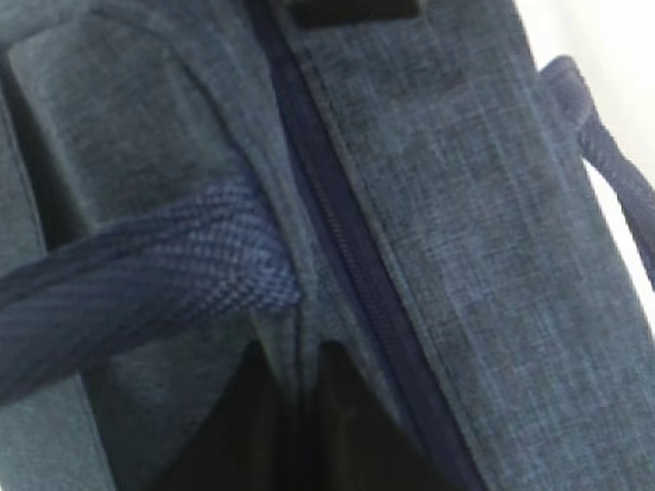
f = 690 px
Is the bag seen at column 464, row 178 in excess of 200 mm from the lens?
no
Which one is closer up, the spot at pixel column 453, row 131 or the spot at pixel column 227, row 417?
the spot at pixel column 227, row 417
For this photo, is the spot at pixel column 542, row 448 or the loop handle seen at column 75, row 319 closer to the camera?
the loop handle seen at column 75, row 319
